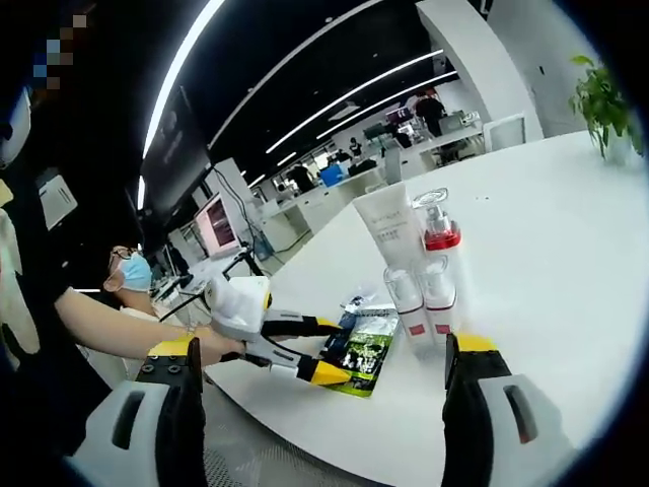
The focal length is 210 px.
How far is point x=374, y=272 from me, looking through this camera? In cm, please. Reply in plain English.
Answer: The camera is separated from point x=374, y=272 by 44.7 cm.
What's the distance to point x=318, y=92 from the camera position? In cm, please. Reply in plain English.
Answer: The distance from the camera to point x=318, y=92 is 362.8 cm.
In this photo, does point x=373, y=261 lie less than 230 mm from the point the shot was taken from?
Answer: no
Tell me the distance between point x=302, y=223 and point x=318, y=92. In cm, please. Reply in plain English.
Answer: Taking depth into account, point x=302, y=223 and point x=318, y=92 are 279.1 cm apart.
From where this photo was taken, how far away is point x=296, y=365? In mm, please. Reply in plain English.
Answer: Seen from the camera, point x=296, y=365 lies at a depth of 226 mm.
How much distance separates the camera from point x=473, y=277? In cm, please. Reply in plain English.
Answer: Point x=473, y=277 has a depth from the camera of 26.9 cm.
